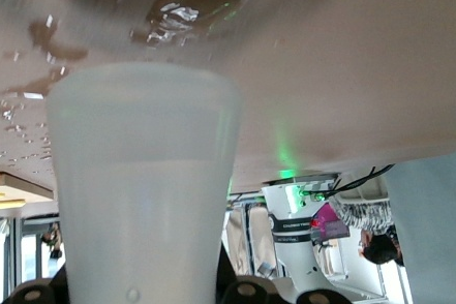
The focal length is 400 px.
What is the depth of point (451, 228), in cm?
161.8
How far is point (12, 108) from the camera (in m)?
0.25
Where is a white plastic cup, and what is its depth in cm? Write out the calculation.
Location: (145, 133)
Edge pixels: (60, 208), (224, 208)
Span in pixels = 224 − 60 = 164 px
Actual span ≈ 5.2 cm
Distance from the camera = focal length × actual span / span in pixels = 400 × 5.2 / 164 = 12.7 cm
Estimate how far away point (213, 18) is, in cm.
16.4
